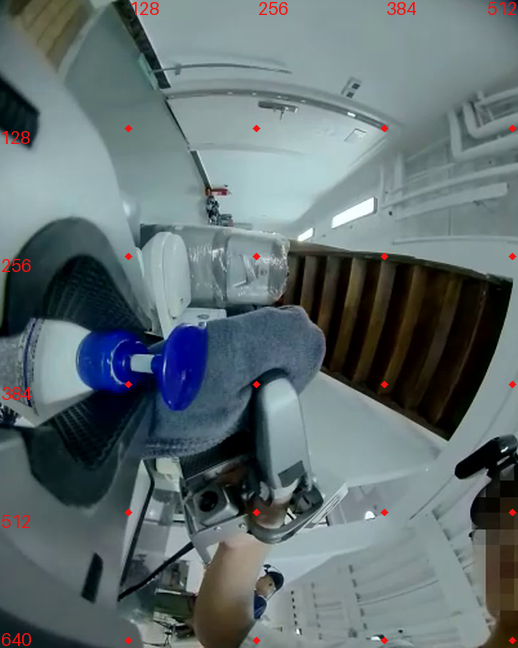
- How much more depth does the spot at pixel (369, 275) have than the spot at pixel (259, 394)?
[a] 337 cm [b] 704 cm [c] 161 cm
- c
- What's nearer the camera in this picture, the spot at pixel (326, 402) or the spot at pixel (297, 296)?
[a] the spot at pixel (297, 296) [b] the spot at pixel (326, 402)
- b
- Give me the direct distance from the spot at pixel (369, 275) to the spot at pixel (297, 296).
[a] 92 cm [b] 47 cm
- a
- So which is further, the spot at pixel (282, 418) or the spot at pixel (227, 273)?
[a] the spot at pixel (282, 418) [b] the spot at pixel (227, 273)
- b
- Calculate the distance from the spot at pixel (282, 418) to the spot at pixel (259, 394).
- 2 cm.
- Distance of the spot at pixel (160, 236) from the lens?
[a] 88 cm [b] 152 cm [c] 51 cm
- a
